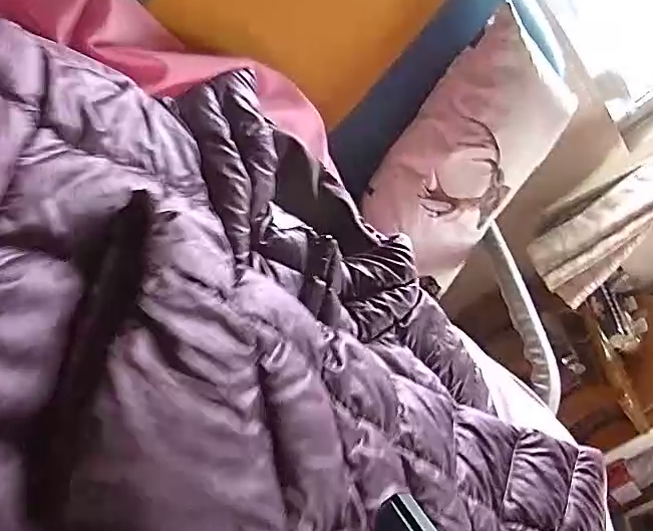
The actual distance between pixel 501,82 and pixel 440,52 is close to 4.5 inches.
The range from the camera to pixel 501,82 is 39.6 inches.
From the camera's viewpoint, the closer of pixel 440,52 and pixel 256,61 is pixel 256,61.
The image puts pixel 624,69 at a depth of 65.0 inches.
